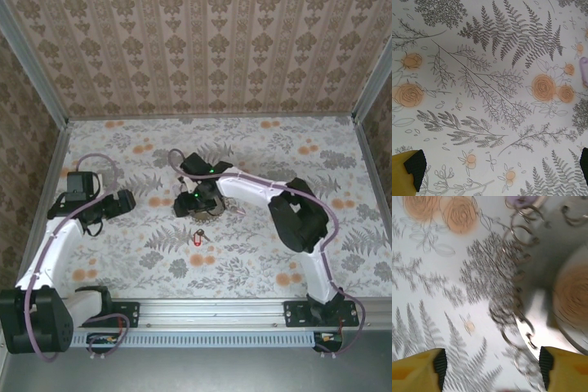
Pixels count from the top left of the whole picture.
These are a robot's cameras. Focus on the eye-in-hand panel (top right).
**How far do I need to slide sideways to line up with the small lilac tag at x=587, y=71? (in centimetres) Round it.**
right 14

**Measured only along the gripper's pointing direction, how far away from the fingertips is the small lilac tag at x=587, y=71? (in centimetres) Round it. Number only.**
19

